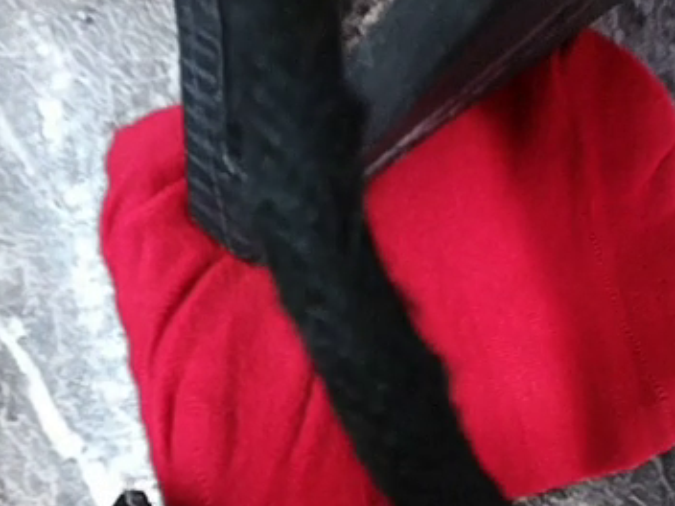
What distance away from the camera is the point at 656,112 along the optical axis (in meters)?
0.104

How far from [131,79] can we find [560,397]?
0.325 ft

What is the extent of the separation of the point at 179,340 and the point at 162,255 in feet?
0.047

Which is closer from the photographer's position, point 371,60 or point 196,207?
point 371,60

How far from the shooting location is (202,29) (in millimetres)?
87

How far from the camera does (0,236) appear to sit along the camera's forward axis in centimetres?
12.2

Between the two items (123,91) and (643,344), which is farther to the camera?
(123,91)

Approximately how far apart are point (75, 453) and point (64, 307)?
0.097 feet

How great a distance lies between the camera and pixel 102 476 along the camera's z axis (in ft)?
0.390

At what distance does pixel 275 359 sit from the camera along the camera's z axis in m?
0.095

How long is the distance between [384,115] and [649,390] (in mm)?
66

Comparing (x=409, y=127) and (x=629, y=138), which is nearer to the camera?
(x=409, y=127)

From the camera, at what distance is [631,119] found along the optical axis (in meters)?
0.104

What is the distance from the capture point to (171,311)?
0.328 ft

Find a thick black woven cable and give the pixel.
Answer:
(323, 298)

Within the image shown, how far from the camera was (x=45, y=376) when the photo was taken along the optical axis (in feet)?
0.394

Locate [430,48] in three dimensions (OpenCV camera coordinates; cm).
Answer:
(1.0, -2.2, 6.9)

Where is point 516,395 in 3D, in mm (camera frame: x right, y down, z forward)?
(29, 22, 100)
